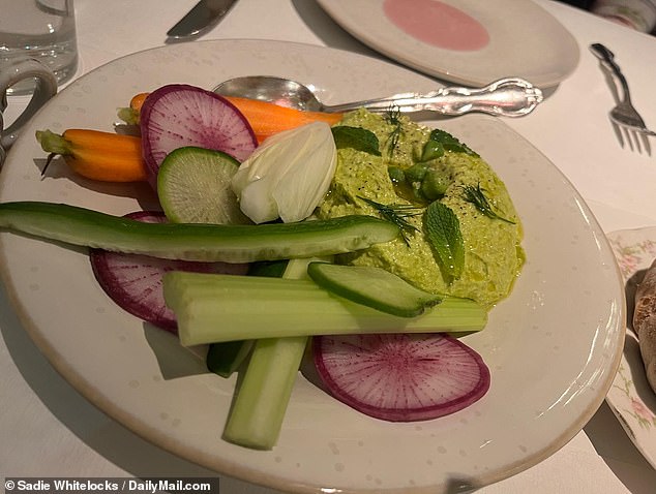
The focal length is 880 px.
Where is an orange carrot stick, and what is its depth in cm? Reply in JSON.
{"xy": [263, 116], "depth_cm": 46.6}
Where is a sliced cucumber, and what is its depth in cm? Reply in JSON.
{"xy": [373, 288], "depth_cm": 36.5}
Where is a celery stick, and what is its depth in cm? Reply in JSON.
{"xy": [294, 309], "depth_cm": 35.4}
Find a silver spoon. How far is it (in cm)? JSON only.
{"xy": [435, 100], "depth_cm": 51.5}
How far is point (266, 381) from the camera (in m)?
0.343
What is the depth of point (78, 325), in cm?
33.6
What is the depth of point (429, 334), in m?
0.395
